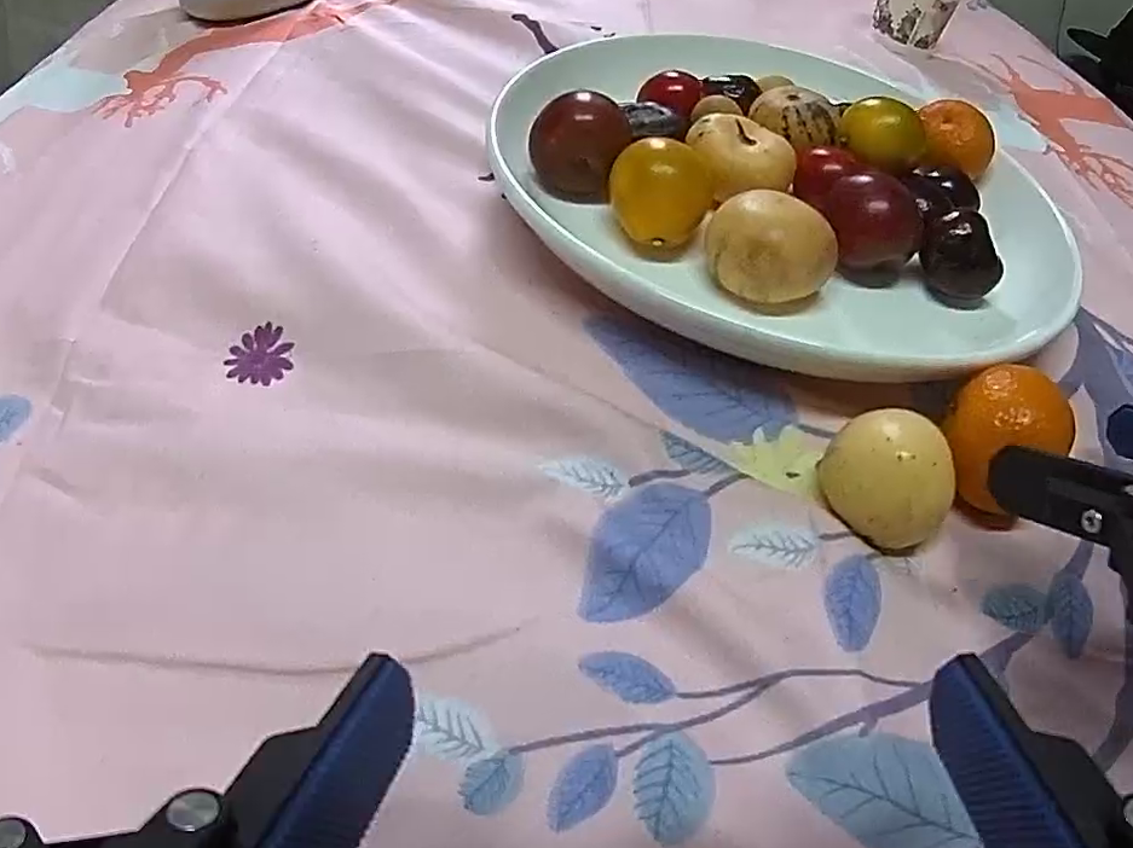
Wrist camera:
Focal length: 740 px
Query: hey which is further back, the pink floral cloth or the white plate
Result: The white plate
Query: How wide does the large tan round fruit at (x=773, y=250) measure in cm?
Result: ~4.5 cm
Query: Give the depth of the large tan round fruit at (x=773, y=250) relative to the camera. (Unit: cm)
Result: ~23.7 cm
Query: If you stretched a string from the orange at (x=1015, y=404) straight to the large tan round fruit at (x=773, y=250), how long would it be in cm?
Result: ~9.3 cm
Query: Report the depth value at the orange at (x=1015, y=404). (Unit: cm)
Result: ~20.3 cm
